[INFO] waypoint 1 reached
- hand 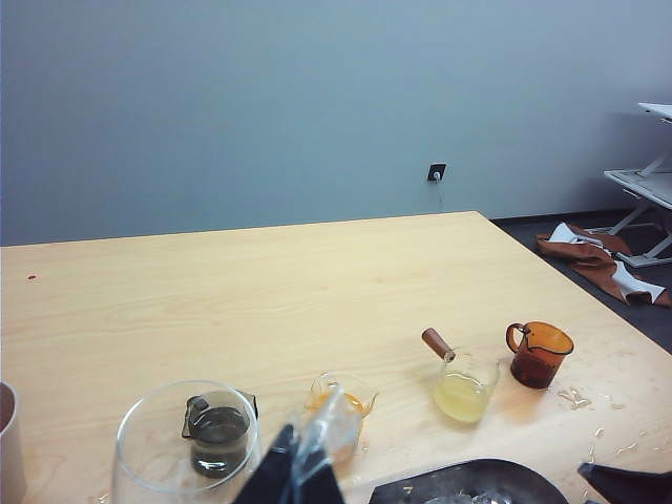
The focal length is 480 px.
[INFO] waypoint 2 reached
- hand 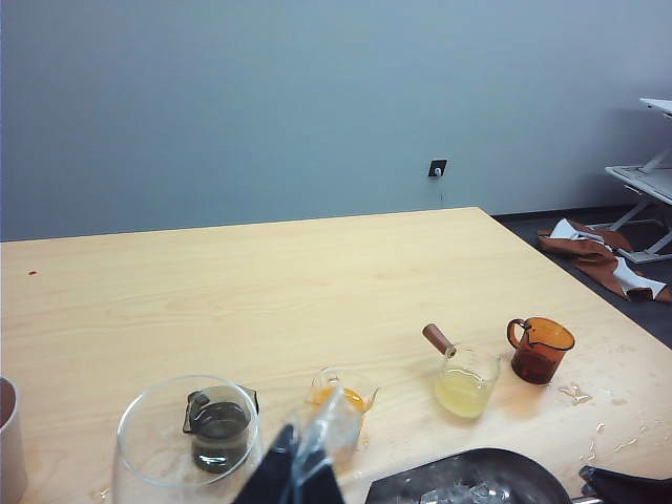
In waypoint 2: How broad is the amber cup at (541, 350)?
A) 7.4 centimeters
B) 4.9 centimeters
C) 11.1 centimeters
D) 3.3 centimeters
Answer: A)
